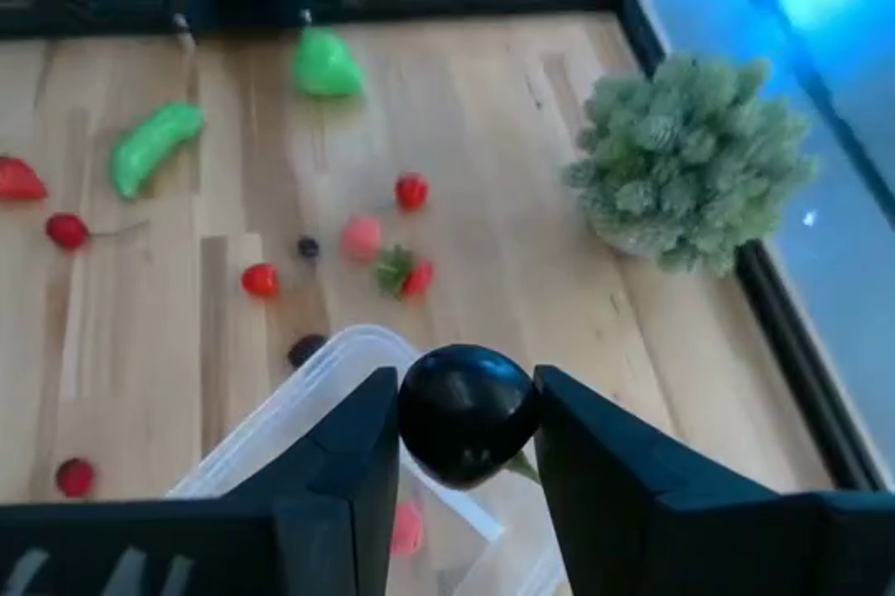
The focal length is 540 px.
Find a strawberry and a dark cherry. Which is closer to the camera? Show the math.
Strawberry: pixel (7, 181), depth ≈ 38.6 cm
Dark cherry: pixel (468, 403), depth ≈ 9.1 cm
Compare the depths: 9.1 < 38.6
Answer: dark cherry
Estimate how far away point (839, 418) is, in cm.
37.4
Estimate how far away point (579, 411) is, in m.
0.084
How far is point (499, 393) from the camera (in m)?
0.092
